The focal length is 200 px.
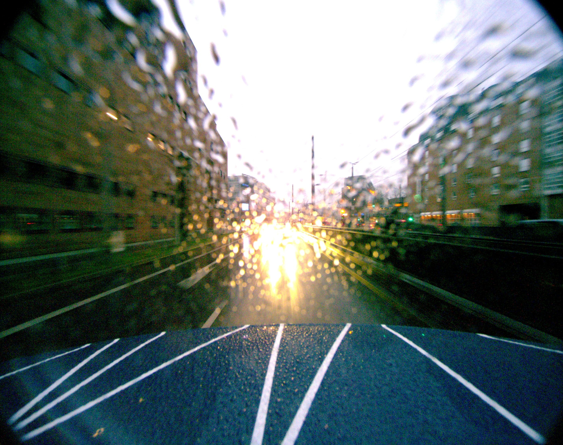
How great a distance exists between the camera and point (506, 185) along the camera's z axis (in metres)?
30.7

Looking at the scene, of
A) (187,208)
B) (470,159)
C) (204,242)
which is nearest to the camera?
(204,242)

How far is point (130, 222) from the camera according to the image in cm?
1309

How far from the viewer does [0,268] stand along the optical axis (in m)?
7.01

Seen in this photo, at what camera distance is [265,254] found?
10.3m

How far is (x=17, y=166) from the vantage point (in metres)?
7.49

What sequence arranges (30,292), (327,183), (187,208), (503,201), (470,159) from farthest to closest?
(470,159), (503,201), (187,208), (327,183), (30,292)

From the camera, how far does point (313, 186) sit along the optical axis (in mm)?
18047

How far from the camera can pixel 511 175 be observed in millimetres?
30011

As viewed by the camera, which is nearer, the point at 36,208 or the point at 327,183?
the point at 36,208

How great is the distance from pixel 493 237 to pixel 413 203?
4494 centimetres

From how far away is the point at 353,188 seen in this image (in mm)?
42802

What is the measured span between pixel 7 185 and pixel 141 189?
6669 millimetres

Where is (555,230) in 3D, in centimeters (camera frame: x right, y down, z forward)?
(1483, 29, 1075)

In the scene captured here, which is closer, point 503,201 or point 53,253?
point 53,253

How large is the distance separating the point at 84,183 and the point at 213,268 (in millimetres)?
8525

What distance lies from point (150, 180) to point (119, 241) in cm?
782

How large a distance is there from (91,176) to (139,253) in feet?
15.3

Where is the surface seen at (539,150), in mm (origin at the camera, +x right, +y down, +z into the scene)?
(34718, -10028, 26719)

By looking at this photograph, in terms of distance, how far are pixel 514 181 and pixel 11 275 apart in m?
50.7

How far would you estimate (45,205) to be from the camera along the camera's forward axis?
8346 millimetres

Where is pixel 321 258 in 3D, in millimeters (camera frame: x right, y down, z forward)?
(1724, 1503, 8799)

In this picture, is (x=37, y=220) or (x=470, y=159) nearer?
(x=37, y=220)
